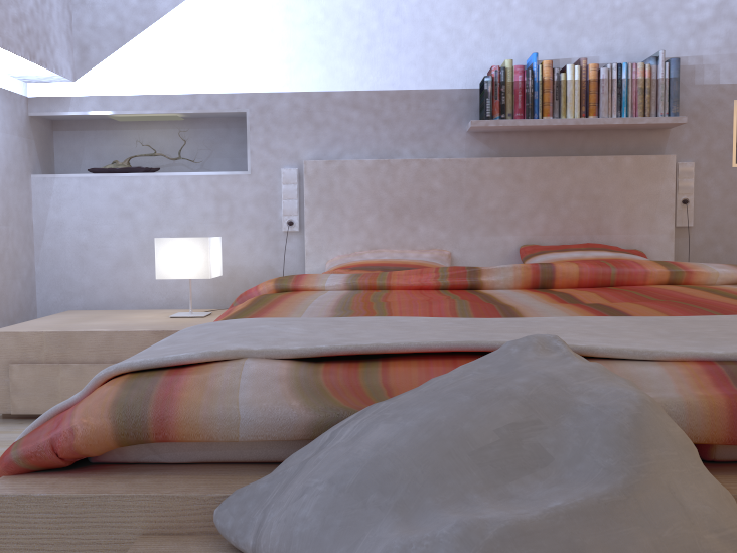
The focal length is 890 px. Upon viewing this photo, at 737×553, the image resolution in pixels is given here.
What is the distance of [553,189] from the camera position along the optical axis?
399 centimetres

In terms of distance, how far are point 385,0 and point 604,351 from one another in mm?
3067

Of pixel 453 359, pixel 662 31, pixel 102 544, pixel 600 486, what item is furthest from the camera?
pixel 662 31

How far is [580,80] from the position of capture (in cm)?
389

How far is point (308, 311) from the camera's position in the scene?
85.9 inches

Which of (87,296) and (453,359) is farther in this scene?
(87,296)

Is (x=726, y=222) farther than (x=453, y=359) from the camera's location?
Yes

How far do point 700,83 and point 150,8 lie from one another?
8.21ft

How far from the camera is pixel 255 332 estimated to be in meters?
1.49

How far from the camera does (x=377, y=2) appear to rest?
4.07 m

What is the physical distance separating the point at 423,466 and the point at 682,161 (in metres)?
3.48

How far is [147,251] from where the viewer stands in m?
4.15

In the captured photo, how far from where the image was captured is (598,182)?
3.98 metres

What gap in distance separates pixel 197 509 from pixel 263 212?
10.1ft

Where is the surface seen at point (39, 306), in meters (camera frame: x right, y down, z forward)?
(-1.55, 0.14, 4.18)

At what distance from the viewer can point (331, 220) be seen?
13.2 feet

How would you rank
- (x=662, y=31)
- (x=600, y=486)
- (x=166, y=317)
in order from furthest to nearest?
1. (x=662, y=31)
2. (x=166, y=317)
3. (x=600, y=486)

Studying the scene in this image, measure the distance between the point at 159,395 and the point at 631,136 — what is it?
3305 millimetres

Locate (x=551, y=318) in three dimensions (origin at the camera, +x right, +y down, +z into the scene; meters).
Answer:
(0.36, 0.08, 1.75)

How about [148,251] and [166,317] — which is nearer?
[166,317]

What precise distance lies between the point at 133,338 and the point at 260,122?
1333 millimetres

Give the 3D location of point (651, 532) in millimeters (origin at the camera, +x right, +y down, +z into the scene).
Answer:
(284, 256, 890)

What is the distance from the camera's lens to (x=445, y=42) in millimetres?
4067
